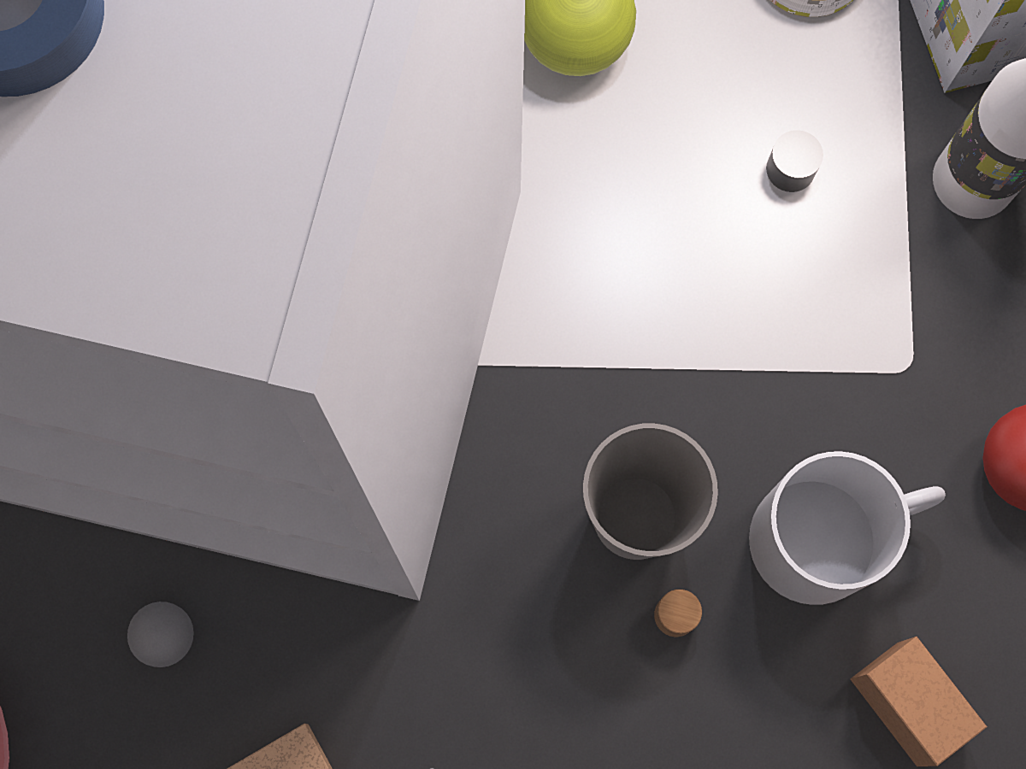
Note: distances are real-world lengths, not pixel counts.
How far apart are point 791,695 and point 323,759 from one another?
313mm

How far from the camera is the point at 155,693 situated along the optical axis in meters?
1.063

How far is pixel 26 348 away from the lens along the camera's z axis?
0.696m

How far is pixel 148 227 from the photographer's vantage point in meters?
0.502

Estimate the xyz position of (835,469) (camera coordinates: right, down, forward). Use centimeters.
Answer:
(21.3, 5.6, 104.7)

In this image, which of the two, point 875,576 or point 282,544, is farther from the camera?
point 282,544

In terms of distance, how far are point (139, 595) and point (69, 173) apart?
62.0 centimetres

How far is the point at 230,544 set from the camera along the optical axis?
3.512 ft

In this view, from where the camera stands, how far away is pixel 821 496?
1092mm

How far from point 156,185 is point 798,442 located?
68.4cm

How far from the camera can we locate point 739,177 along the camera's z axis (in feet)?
3.773

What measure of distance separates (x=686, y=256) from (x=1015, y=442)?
10.23 inches

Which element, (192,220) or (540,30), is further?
(540,30)

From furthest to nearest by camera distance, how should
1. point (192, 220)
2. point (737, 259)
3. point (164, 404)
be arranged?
point (737, 259) → point (164, 404) → point (192, 220)

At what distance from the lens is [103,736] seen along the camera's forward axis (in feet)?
3.465

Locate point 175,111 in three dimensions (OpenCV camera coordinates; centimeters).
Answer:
(-10.8, -8.8, 51.1)

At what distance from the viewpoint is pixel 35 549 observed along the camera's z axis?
108.5cm
